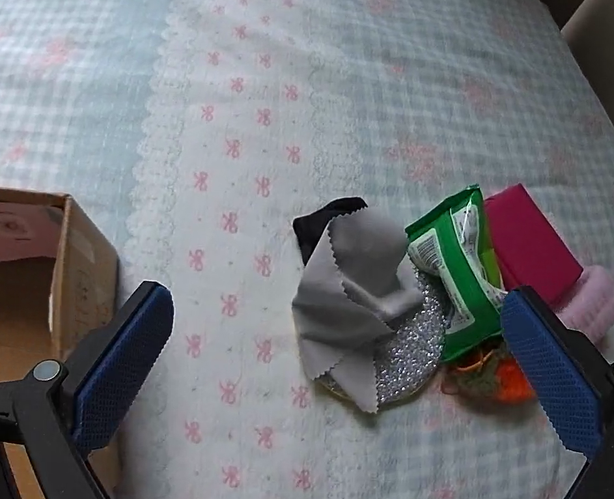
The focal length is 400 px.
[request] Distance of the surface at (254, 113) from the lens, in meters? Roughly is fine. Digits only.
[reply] 0.31
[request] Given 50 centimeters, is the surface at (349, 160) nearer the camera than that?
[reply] yes
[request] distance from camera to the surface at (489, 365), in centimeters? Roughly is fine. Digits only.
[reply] 24
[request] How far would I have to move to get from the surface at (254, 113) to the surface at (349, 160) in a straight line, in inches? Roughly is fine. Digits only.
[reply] 3
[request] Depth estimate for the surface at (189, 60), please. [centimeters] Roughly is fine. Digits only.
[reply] 32
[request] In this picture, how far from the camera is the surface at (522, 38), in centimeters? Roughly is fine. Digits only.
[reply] 41
